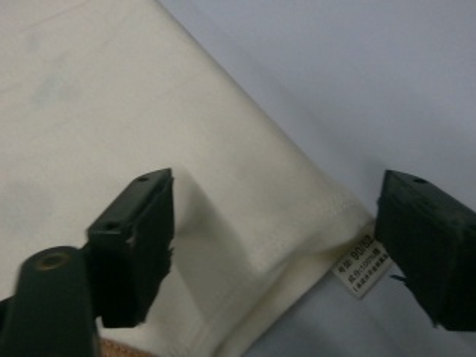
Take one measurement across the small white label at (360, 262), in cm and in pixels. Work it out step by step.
Real size ~ 1.2 cm
Edges: (349, 251), (378, 280)
Size in pixels = sqrt((378 - 349)**2 + (280 - 251)**2) = 41 px
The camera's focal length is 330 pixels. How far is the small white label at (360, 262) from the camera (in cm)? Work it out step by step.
Distance from the camera = focal length * real size / size in pixels = 330 * 1.2 / 41 = 9.7 cm
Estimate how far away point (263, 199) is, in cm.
10.5
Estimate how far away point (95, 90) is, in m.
0.141
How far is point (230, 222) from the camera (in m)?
0.095
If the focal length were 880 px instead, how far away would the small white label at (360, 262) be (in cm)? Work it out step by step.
Distance from the camera = focal length * real size / size in pixels = 880 * 1.2 / 41 = 25.8 cm
